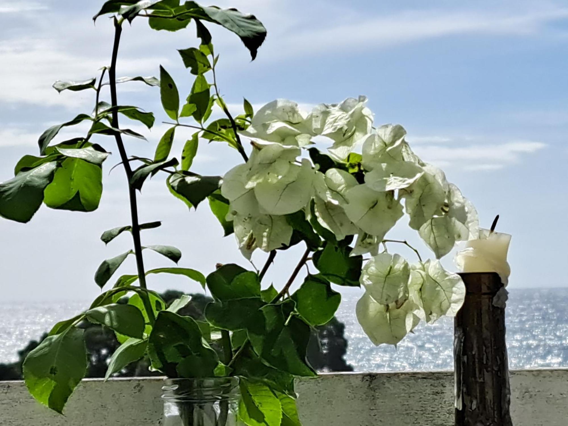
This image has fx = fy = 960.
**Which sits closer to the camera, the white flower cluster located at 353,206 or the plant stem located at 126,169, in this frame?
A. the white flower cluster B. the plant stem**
A

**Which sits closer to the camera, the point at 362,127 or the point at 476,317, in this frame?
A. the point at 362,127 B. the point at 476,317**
A

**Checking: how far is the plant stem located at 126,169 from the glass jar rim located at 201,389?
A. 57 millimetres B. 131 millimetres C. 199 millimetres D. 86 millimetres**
C

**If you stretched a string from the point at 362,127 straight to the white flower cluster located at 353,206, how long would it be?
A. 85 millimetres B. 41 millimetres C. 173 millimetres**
A

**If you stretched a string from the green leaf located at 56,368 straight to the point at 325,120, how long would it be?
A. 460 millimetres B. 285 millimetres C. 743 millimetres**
B

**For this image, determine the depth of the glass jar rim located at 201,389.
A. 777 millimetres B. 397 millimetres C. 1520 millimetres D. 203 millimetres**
A

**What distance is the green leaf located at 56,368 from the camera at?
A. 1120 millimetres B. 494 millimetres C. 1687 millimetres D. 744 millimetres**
D

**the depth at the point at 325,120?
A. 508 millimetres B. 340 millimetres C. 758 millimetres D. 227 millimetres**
C

